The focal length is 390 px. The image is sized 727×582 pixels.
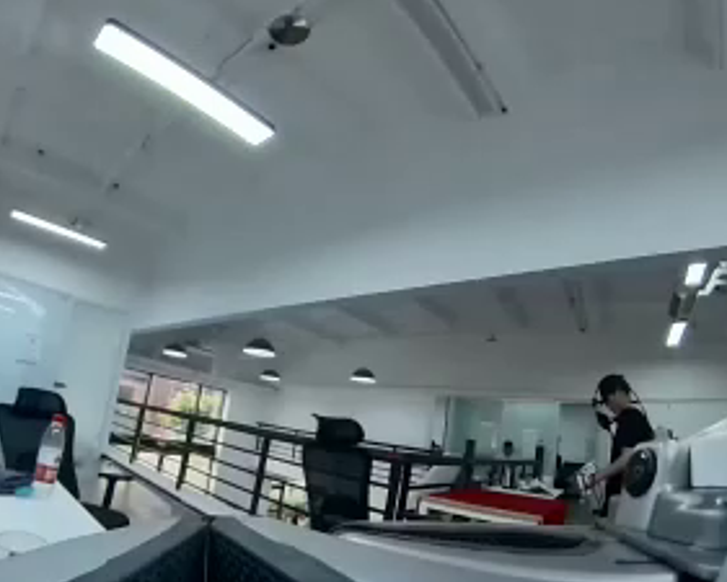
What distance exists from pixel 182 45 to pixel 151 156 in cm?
166.8

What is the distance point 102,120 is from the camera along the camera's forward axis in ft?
10.654

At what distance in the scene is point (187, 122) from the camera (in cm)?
343.9

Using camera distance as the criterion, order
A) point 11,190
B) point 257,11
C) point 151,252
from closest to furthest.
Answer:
point 257,11
point 11,190
point 151,252

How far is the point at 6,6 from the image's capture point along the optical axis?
72.20 inches

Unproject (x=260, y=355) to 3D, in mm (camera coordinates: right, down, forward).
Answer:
(-1514, 978, 5712)

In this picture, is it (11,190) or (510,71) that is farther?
(11,190)

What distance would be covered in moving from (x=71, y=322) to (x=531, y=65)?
597.2 cm

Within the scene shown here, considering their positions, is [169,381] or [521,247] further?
[169,381]

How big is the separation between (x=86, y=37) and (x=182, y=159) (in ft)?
5.674

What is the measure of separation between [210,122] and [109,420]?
14.408ft

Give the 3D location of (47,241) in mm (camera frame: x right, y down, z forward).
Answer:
(-4375, -827, 4313)

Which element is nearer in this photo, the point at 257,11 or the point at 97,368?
the point at 257,11

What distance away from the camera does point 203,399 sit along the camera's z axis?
5.148 meters

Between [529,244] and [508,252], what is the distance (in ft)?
0.458

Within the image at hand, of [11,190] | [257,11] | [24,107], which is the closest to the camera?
[257,11]

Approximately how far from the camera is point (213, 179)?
4.316 metres

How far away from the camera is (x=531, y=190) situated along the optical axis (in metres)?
2.743

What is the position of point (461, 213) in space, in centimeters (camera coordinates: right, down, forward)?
(71.7, -55.4, 297.4)

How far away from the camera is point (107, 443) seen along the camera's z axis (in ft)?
14.970

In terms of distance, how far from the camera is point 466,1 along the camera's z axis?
234.5cm

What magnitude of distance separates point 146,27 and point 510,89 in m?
2.790

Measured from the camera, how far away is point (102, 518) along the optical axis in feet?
4.428
